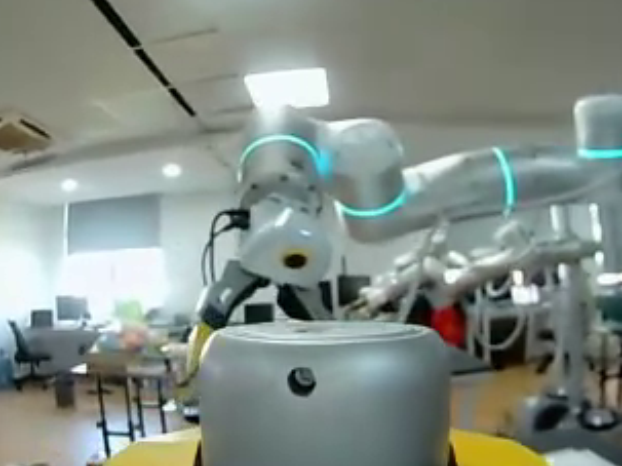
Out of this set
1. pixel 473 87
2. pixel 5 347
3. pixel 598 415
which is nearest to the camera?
pixel 598 415

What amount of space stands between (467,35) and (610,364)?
92.65 inches

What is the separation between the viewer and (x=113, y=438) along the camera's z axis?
2.695 m

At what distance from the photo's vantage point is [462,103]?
11.806ft

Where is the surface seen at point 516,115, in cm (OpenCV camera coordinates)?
(198.0, -115.7, 379.5)

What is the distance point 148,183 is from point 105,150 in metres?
1.016

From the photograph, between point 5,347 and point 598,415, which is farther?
point 5,347

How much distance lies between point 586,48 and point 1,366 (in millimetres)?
6786

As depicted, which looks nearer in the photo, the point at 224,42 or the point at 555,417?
the point at 555,417

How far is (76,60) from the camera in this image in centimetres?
245.3

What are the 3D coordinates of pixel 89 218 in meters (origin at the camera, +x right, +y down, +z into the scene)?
(-2.904, -0.205, 5.178)

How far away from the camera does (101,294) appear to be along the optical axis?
16.525 feet

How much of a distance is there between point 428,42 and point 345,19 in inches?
24.59

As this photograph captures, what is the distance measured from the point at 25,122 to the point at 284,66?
236.4cm

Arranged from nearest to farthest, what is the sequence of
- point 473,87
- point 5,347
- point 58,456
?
point 58,456 → point 473,87 → point 5,347

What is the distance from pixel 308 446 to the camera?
7.2 cm

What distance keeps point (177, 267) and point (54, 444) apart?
282.9 centimetres

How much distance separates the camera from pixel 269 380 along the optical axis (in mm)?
76

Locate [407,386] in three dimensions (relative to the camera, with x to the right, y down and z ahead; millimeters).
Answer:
(18, 29, 77)

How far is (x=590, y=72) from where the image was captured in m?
2.833

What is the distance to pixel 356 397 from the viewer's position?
7.4 centimetres

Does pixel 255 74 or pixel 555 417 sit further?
pixel 255 74

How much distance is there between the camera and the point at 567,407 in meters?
1.937
